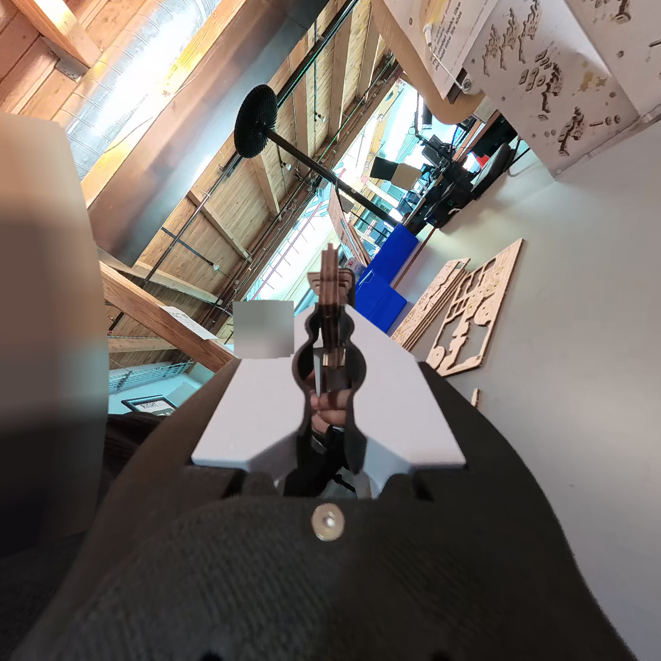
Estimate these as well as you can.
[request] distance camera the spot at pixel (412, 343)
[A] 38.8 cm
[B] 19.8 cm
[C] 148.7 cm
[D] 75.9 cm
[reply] [A]
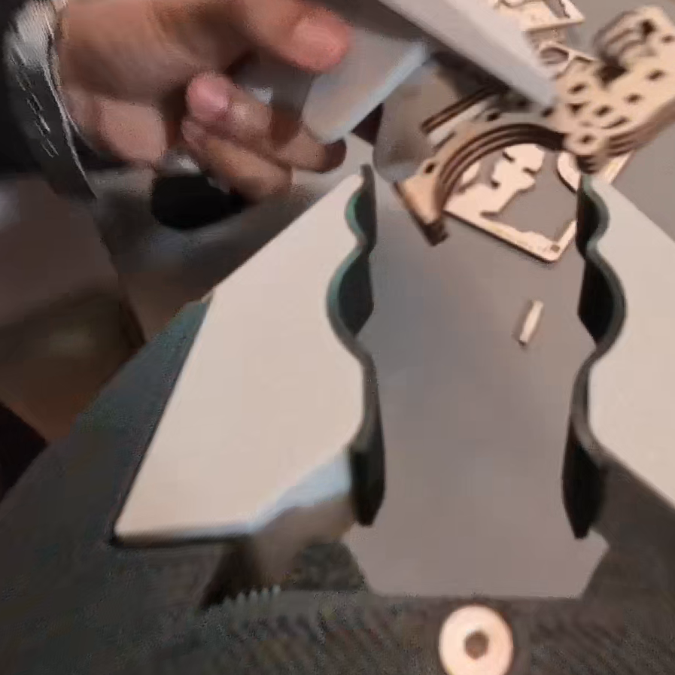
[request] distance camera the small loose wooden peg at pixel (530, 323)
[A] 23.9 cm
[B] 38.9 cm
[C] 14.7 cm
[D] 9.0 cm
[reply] [A]
